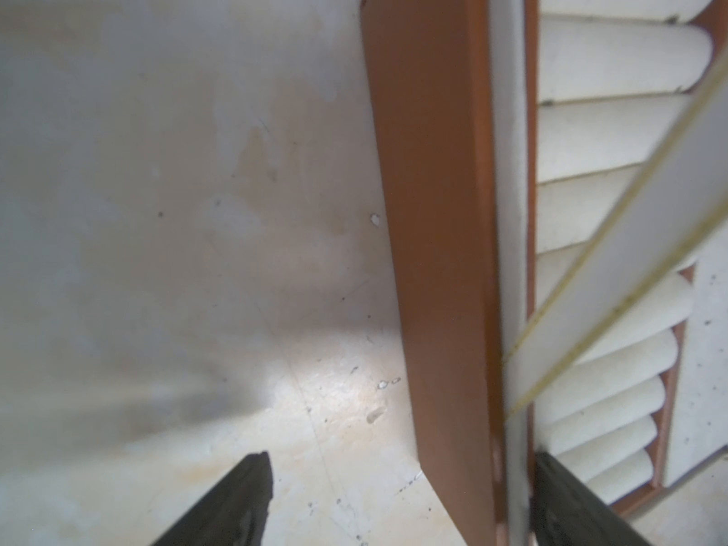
the surface at (172, 331) / the surface at (701, 340) distance: 18 centimetres
lens-to-surface at (644, 427) distance: 10 centimetres
d(the surface at (515, 458), the surface at (336, 194)): 9 centimetres
measured depth of the surface at (336, 194): 10 centimetres
the surface at (515, 458) camera range: 7 centimetres
direct distance the surface at (277, 46)–the surface at (109, 393): 11 centimetres
